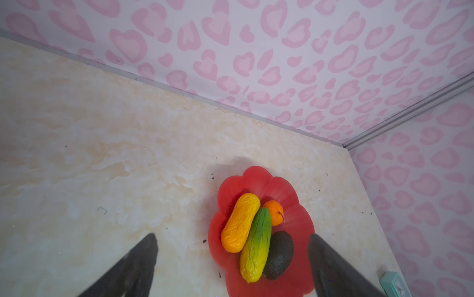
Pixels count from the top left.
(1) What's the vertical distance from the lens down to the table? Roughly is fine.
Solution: 34cm
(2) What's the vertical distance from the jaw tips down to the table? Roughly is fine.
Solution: 24cm
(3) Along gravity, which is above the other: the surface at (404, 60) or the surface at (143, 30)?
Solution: the surface at (404, 60)
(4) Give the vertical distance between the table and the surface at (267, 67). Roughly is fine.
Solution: 14cm
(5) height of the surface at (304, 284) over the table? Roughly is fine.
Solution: 5cm
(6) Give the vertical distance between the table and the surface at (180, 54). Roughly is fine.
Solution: 8cm
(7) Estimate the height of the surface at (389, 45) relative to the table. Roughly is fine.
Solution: 32cm
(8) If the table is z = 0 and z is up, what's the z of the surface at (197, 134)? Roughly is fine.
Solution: 0cm
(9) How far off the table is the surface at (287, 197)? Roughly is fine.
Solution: 4cm
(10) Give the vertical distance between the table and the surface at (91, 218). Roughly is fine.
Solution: 0cm
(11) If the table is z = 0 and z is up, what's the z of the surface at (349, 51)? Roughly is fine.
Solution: 26cm
